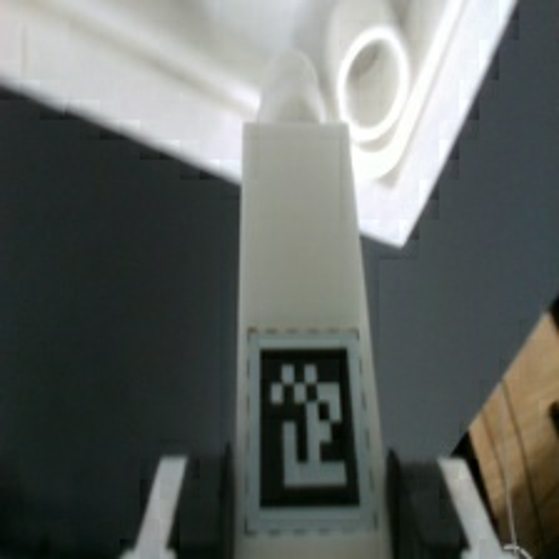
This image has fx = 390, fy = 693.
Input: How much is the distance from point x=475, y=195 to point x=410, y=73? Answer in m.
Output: 0.097 metres
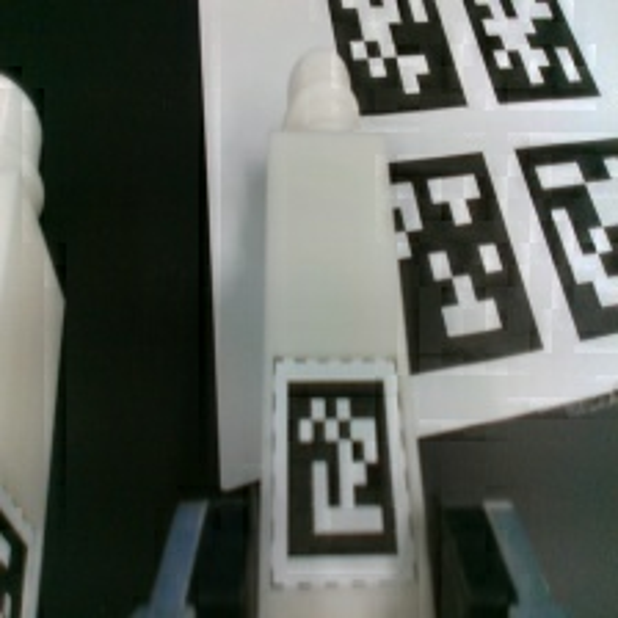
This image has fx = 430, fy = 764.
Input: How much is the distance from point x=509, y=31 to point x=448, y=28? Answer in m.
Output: 0.028 metres
